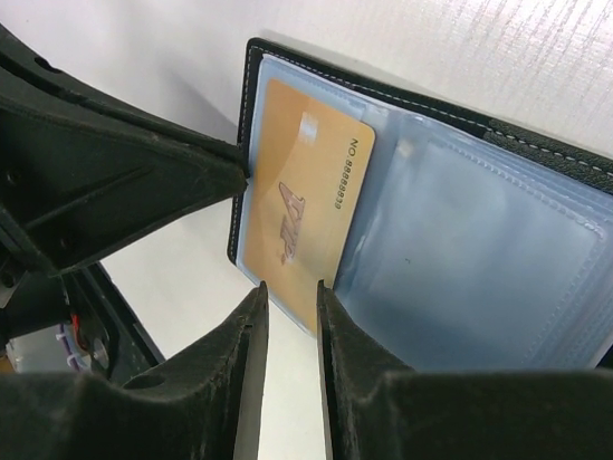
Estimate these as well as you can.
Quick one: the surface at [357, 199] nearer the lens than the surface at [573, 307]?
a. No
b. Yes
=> a
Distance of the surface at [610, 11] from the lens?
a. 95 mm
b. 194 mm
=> a
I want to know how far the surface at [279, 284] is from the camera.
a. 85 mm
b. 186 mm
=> b
